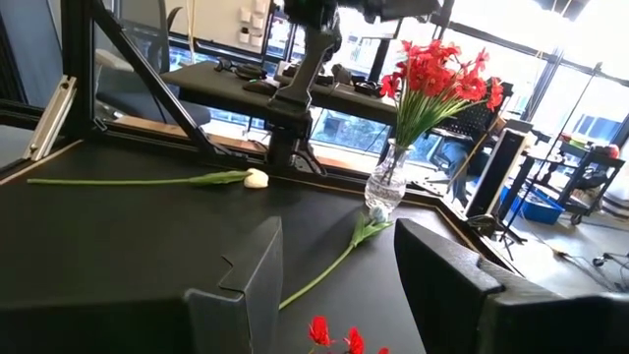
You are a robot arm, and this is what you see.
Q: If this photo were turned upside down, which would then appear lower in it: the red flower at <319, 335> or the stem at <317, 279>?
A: The stem
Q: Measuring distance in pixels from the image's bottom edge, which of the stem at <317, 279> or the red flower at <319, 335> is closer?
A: The red flower
